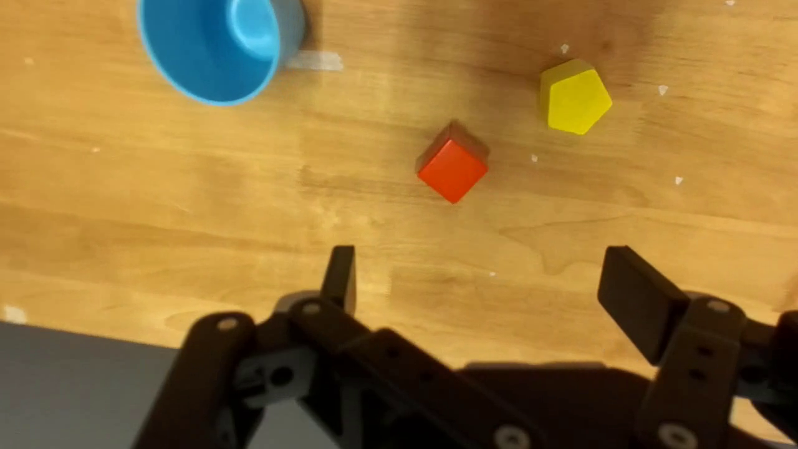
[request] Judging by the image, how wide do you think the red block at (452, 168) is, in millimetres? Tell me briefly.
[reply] The width of the red block at (452, 168) is 42 mm.
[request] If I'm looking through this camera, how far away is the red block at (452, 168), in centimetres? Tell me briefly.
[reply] The estimated depth of the red block at (452, 168) from the camera is 31.4 cm.
